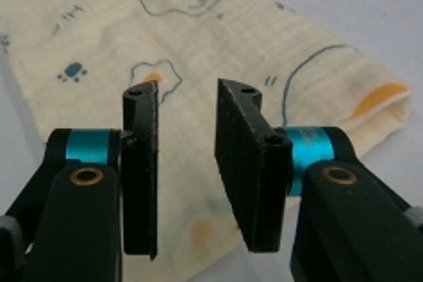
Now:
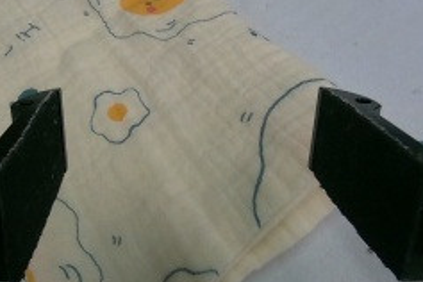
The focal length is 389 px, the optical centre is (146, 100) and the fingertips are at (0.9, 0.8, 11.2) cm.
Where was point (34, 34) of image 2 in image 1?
[78, 15]
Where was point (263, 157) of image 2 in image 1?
[285, 116]
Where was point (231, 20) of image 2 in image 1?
out of view
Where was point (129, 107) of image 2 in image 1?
[163, 77]
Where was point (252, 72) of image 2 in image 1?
[277, 41]
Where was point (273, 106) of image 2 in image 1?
[296, 70]
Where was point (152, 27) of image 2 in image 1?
[185, 4]
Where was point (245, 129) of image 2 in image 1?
[269, 92]
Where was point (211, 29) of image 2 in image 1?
[239, 4]
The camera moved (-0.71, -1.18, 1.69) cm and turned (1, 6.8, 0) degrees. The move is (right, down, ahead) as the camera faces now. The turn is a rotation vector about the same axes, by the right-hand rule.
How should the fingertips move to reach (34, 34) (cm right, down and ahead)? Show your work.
Match in image 1: (78, 15)
Lens distortion: small
With the camera's turn undone = (78, 15) rotated by (-1, -6.8, 0) degrees = (30, 20)
Parallax in y = 20 - 34 = -14 px
Pixels from centre = 20 - 100 = -80 px
Depth = (focal length * move down - pixels from centre * move ahead) / parallax = (389 * (-1.18) - (-80) * 1.69) / (-14) = (-459.02 - (-135.2)) / (-14) = -323.82 / (-14) = 23.1 cm
Right of the camera = (x - centre x) * depth / focal length = (34 - 146) * 23.1 / 389 = -6.7 cm
Down from the camera = (y - centre y) * depth / focal length = (34 - 100) * 23.1 / 389 = -3.9 cm
From the fingertips = (right, down, depth) - fingertips = (-6.7, -3.9, 23.1) - (0.9, 0.8, 11.2) = (-7.6, -4.7, 11.9) cm
Between the fingers? no
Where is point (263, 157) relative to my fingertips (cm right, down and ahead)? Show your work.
Match in image 1: (285, 116)
Lens distortion: small
With the camera's turn undone = (285, 116) rotated by (-1, -6.8, 0) degrees = (235, 122)
Parallax in y = 122 - 157 = -35 px
Pixels from centre = 122 - 100 = 22 px
Depth = (focal length * move down - pixels from centre * move ahead) / parallax = (389 * (-1.18) - 22 * 1.69) / (-35) = (-459.02 - 37.18) / (-35) = -496.2 / (-35) = 14.2 cm
Right of the camera = (x - centre x) * depth / focal length = (263 - 146) * 14.2 / 389 = 4.3 cm
Down from the camera = (y - centre y) * depth / focal length = (157 - 100) * 14.2 / 389 = 2.1 cm
From the fingertips = (right, down, depth) - fingertips = (4.3, 2.1, 14.2) - (0.9, 0.8, 11.2) = (3.4, 1.3, 3.0) cm
Between the fingers? no
